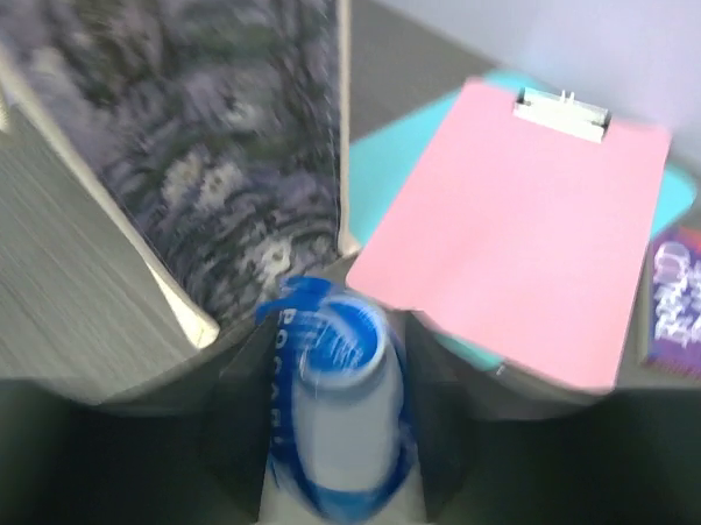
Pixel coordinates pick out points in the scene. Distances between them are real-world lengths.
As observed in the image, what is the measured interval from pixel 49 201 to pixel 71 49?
0.32 metres

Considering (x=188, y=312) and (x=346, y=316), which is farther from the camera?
(x=188, y=312)

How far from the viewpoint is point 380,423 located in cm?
11.9

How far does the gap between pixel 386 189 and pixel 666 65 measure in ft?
0.94

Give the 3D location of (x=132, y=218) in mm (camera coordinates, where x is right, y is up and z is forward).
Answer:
(-108, 22, 224)

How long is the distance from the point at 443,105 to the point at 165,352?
0.37m

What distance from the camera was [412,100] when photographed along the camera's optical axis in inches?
19.74

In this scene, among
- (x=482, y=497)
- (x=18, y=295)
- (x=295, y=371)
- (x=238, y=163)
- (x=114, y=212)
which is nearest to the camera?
(x=482, y=497)

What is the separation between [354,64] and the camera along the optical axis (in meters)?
0.53

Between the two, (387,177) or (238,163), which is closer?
(238,163)

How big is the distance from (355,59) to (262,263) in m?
0.31

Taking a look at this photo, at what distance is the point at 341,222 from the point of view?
0.35m

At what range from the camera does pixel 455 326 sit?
0.36 m

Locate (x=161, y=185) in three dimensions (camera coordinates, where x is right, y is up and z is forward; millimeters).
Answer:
(-98, 40, 237)

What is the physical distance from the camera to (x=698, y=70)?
409 millimetres

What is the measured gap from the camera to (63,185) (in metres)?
0.43

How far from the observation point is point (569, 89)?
1.646ft

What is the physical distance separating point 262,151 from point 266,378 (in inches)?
8.13

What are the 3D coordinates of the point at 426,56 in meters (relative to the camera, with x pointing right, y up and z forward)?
(0.091, 0.245, 0.543)

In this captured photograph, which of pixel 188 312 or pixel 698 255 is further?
pixel 698 255

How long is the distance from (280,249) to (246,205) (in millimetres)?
63

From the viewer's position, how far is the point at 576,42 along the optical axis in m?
0.47

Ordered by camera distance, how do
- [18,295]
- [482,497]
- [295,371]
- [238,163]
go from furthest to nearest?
[18,295]
[238,163]
[295,371]
[482,497]
